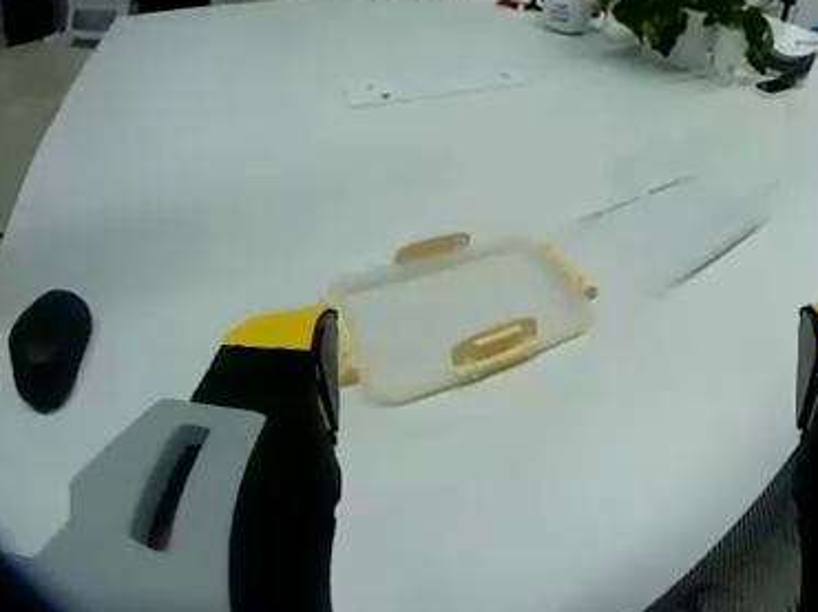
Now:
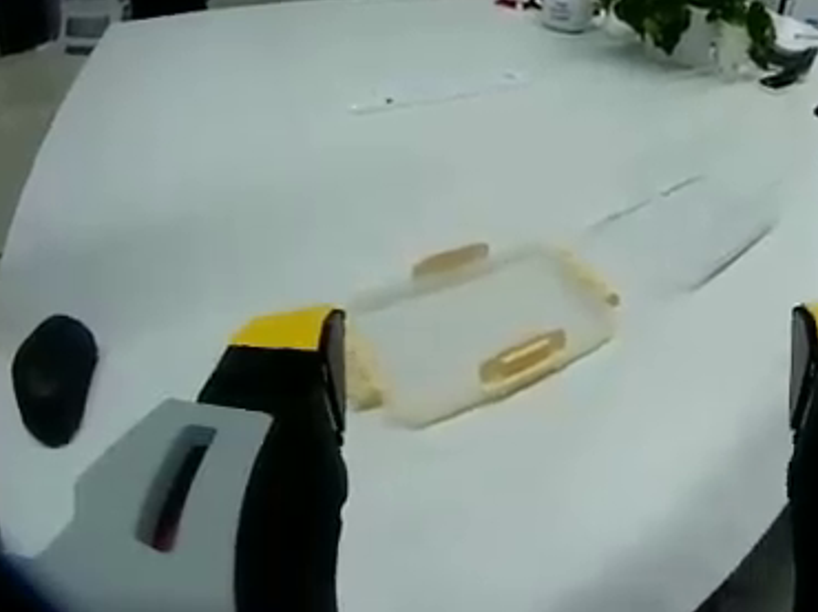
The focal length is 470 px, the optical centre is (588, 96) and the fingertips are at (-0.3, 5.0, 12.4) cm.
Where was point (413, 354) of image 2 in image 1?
[391, 336]
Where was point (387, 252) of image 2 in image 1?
[375, 241]
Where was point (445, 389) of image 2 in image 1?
[420, 371]
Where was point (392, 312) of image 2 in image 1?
[373, 295]
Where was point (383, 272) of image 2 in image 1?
[368, 259]
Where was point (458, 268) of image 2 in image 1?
[439, 255]
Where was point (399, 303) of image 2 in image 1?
[380, 288]
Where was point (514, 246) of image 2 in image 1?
[496, 238]
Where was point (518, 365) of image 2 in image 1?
[489, 349]
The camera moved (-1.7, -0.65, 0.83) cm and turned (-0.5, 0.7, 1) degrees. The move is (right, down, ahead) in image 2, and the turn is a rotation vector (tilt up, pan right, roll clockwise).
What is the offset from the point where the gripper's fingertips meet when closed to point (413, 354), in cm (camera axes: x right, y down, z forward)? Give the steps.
In image 1: (391, 336)
Lens distortion: too large to triangulate
Depth ≈ 25.0 cm
Right of the camera ≈ -11.1 cm
Down from the camera ≈ 16.3 cm
Offset = (right, down, depth) - fingertips = (-11.1, 16.3, 25.0) - (-0.3, 5.0, 12.4) = (-10.8, 11.3, 12.6) cm
Would the fingertips close on that exact spot? no
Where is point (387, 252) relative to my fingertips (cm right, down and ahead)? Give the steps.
In image 1: (375, 241)
Lens distortion: too large to triangulate
Depth ≈ 32.9 cm
Right of the camera ≈ -15.6 cm
Down from the camera ≈ 12.2 cm
Offset = (right, down, depth) - fingertips = (-15.6, 12.2, 32.9) - (-0.3, 5.0, 12.4) = (-15.3, 7.2, 20.5) cm
Would the fingertips close on that exact spot? no
